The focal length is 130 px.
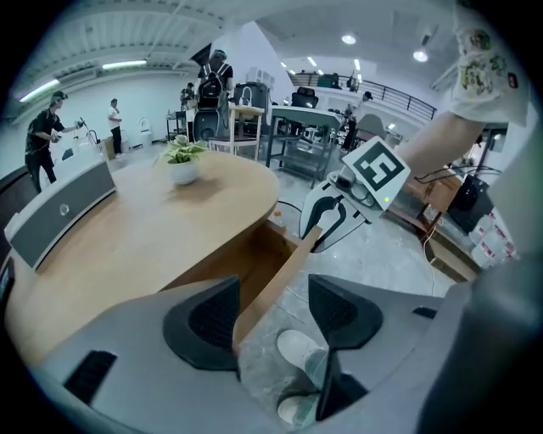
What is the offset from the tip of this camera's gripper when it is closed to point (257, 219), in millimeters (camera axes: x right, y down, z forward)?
(-30, -47, 52)

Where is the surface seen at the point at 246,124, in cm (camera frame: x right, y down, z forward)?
(-52.1, -168.0, 204.1)

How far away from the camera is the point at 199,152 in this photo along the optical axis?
0.628 feet

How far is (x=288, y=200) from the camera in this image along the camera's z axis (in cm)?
113.0

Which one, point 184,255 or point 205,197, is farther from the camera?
point 205,197

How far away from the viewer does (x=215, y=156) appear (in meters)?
0.370

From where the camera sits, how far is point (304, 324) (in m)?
0.405

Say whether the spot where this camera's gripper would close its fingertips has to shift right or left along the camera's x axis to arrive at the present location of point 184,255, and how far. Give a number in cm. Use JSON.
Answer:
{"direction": "left", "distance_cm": 9.5}

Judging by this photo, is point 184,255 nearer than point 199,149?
Yes

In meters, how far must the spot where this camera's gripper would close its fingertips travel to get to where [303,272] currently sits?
0.547

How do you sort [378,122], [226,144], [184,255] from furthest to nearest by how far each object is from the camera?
[378,122] → [226,144] → [184,255]

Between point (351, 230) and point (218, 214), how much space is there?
194 mm

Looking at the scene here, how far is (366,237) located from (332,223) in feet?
0.950

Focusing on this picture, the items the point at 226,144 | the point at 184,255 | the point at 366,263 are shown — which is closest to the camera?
the point at 184,255

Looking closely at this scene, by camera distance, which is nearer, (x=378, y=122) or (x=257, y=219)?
(x=257, y=219)

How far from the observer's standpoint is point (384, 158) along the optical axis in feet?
0.410

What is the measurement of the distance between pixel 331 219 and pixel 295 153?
3.942 feet

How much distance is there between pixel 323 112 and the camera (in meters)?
0.940

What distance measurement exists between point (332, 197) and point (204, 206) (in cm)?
19.3

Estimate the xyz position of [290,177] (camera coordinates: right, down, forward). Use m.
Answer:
(0.199, -0.473, 1.566)

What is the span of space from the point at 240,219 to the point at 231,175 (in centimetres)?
14.9

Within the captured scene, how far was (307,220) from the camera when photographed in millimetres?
205

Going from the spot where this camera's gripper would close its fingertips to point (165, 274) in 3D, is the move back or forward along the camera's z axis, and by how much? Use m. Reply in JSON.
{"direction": "back", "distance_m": 0.023}

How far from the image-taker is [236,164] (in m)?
0.326

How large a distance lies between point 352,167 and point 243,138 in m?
1.197

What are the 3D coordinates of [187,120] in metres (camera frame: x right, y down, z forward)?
(-1.654, -1.802, 1.829)

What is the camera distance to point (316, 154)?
5.091ft
